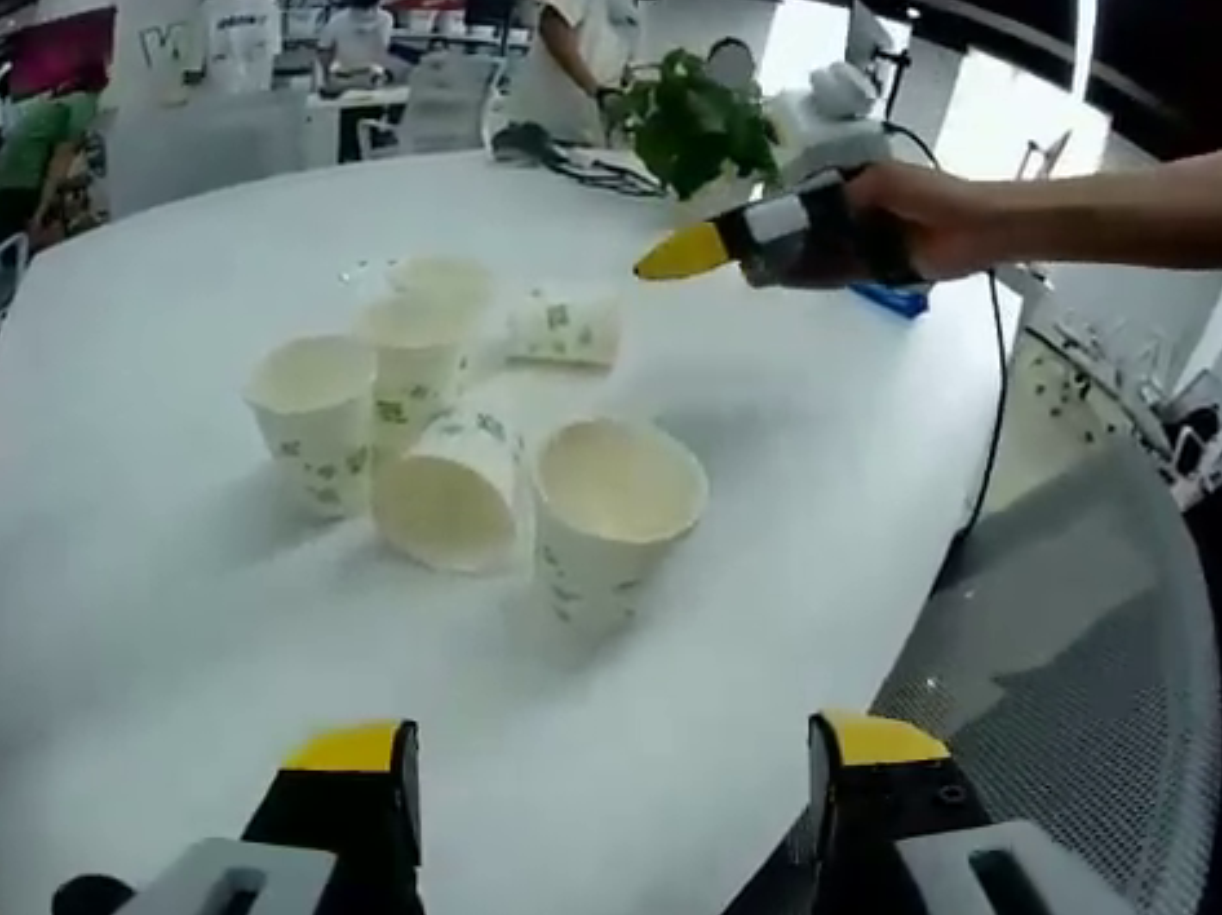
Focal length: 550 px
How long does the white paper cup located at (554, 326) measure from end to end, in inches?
I make the white paper cup located at (554, 326) about 3.4in.
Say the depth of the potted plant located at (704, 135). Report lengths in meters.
Roughly 0.729m.
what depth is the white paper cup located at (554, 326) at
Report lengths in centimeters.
40.5cm from the camera.
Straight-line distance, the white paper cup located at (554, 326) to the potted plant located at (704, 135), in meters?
Around 0.555m.
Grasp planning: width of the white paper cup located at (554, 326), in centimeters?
roughly 5.3cm
